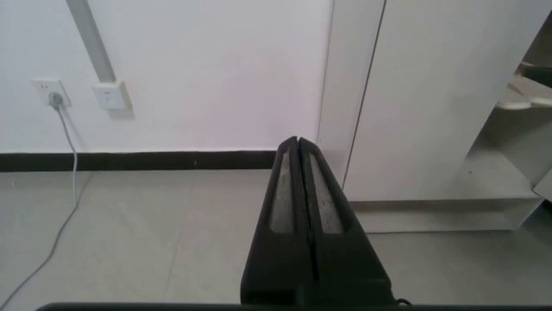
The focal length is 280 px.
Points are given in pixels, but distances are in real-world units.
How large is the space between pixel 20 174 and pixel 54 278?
0.447 m

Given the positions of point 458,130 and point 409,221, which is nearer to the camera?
point 458,130

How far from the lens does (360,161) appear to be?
2.001 ft

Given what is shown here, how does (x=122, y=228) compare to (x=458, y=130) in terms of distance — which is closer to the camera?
(x=458, y=130)

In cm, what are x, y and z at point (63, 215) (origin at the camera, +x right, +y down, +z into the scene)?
(-61.9, 16.6, 81.8)

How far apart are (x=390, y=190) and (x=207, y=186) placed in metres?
0.544

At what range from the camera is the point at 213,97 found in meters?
0.808

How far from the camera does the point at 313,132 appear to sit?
892 mm

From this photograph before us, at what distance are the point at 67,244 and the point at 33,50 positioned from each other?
0.515 m

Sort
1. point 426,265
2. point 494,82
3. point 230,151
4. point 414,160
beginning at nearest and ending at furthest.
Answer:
point 494,82 → point 414,160 → point 426,265 → point 230,151

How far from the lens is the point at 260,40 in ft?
2.381

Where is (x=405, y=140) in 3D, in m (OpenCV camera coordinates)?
(0.279, -0.040, 0.584)

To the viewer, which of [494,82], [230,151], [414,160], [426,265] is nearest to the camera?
[494,82]

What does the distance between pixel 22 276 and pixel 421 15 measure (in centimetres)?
103.8

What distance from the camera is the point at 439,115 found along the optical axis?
0.552m

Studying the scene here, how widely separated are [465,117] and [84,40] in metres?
0.891

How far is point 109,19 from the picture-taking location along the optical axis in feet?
2.234

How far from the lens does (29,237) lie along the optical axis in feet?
2.523

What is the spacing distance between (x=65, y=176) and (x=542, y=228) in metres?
1.514

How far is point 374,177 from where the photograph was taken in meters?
0.647

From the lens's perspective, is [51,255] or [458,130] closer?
[458,130]

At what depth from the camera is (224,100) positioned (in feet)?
2.675

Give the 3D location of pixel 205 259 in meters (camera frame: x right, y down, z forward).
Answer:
(-0.177, 0.263, 0.731)
